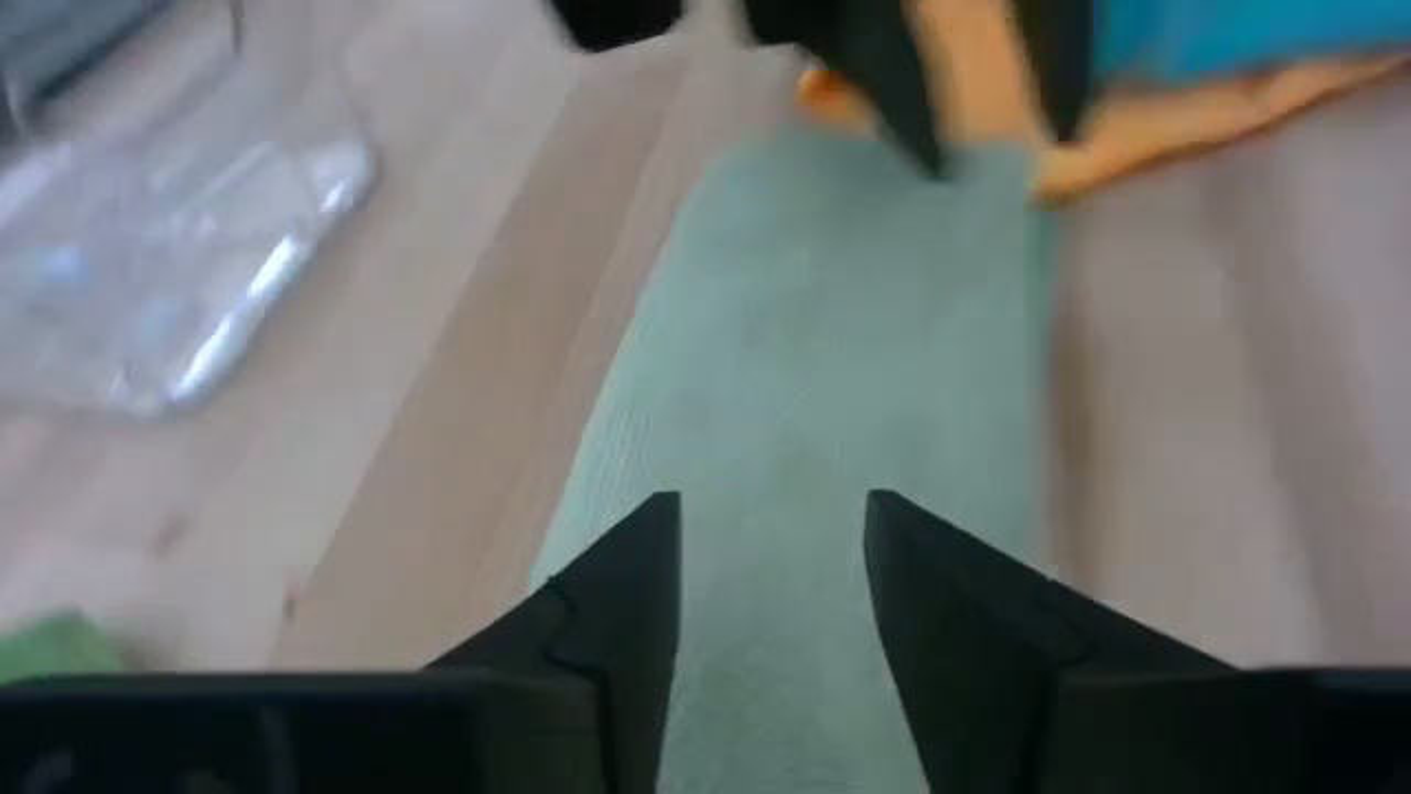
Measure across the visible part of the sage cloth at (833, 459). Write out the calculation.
Physical size ≈ 12.2 cm
Endpoints: (576, 459), (1043, 459)
Size in pixels = 1043 - 576 = 467 px
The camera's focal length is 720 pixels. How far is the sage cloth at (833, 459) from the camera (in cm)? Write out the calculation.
Depth = focal length · physical size / size in pixels = 720 · 12.2 / 467 = 18.8 cm
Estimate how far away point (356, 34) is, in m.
0.367
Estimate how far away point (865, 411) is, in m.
0.192
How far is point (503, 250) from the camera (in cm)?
25.3
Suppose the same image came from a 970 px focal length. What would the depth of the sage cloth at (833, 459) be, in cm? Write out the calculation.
Depth = focal length · physical size / size in pixels = 970 · 12.2 / 467 = 25.3 cm
